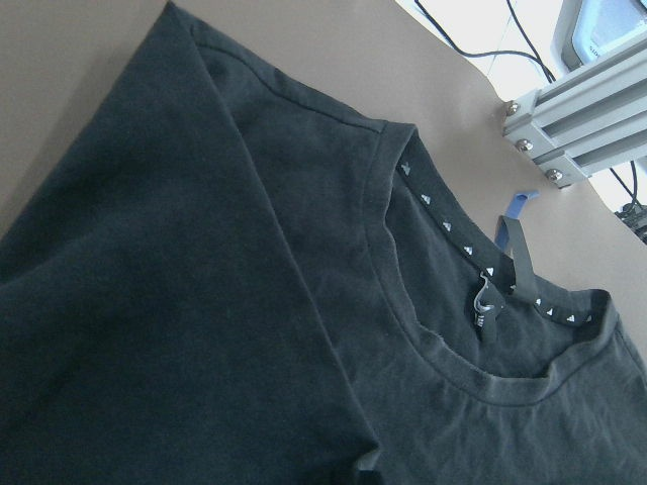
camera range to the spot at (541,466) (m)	0.271
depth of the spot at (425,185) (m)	0.274
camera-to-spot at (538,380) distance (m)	0.278
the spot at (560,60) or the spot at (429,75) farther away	spot at (560,60)
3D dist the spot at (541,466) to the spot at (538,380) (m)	0.048
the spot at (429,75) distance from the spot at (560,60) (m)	0.374
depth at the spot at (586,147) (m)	0.298
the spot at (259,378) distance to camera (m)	0.189
